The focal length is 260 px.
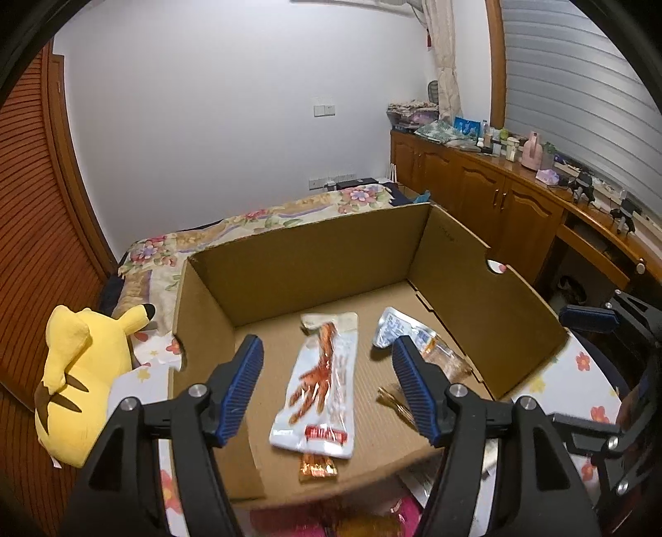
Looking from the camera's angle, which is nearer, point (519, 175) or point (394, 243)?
point (394, 243)

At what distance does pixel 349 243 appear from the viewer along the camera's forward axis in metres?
0.300

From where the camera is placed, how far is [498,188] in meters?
1.122

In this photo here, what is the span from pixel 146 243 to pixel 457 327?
1.260 m

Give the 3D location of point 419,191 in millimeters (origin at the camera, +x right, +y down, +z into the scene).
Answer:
(711, -648, 1843)

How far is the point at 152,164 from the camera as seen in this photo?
4.463 feet

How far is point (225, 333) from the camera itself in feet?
0.905

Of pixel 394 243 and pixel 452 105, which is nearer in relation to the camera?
pixel 394 243

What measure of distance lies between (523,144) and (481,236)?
0.708 m

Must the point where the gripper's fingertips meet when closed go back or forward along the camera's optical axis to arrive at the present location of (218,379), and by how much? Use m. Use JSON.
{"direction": "back", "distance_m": 0.050}

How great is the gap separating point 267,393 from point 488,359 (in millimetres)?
247

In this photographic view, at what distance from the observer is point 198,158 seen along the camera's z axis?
4.905 feet

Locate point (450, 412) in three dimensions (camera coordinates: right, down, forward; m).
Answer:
(0.039, 0.045, 0.066)

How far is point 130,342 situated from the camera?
0.525 metres

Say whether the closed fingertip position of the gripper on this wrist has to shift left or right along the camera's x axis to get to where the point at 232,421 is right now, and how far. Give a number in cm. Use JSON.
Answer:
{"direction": "left", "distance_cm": 3.2}

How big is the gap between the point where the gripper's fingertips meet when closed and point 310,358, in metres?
0.143

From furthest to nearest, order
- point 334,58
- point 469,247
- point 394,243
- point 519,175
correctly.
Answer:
point 334,58 → point 519,175 → point 394,243 → point 469,247

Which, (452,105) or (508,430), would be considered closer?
(508,430)

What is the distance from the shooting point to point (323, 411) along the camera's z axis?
0.211 meters

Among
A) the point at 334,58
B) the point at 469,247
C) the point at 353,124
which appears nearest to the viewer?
the point at 469,247

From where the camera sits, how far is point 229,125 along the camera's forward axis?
4.748 ft

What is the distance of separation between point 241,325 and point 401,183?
205.6 centimetres

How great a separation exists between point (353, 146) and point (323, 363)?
199.6 cm

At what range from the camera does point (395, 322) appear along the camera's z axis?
0.290m

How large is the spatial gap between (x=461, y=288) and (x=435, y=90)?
2180 mm

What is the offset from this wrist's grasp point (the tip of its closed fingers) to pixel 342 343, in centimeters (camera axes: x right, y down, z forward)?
(1.5, 4.4, 14.9)

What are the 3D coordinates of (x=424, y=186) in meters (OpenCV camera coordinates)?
(0.726, -0.664, 1.763)
